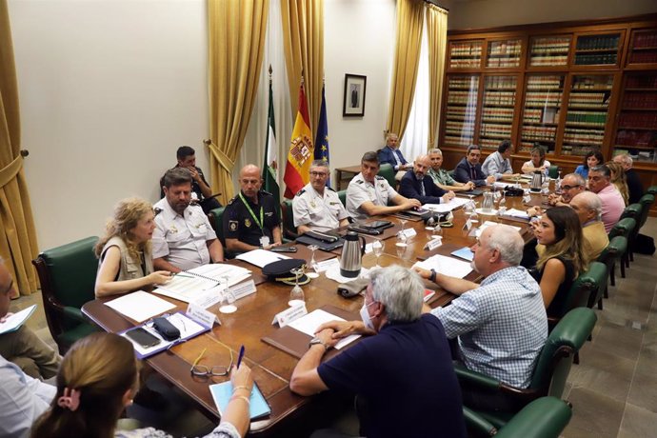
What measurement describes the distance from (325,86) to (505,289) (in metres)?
4.89

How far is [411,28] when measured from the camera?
7324mm

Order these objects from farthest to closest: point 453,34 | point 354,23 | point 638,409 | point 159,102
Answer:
point 453,34 → point 354,23 → point 159,102 → point 638,409

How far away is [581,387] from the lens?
2.69 meters

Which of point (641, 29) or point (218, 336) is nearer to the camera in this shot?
point (218, 336)

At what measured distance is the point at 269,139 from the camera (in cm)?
507

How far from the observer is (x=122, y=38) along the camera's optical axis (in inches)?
150

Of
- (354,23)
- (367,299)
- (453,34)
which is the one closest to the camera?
(367,299)

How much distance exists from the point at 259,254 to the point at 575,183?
10.2ft

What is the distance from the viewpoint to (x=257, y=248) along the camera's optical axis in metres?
3.19

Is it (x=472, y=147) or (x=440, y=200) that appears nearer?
(x=440, y=200)

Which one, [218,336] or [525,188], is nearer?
[218,336]

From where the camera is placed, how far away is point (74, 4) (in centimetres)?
348

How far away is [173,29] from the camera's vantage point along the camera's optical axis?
4.16 meters

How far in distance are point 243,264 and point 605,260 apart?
7.71 ft

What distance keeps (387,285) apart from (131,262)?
1.39 meters

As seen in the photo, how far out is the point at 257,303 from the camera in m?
1.96

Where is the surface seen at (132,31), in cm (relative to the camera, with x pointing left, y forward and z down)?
(175, 388, -167)

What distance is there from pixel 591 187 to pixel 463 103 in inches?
191

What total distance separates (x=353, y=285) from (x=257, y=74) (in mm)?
3468

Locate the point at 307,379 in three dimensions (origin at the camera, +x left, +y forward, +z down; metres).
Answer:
(0.07, 1.33, 0.49)

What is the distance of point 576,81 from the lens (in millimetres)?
7414

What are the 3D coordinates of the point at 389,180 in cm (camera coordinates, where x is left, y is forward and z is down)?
(-77, 547, -48)
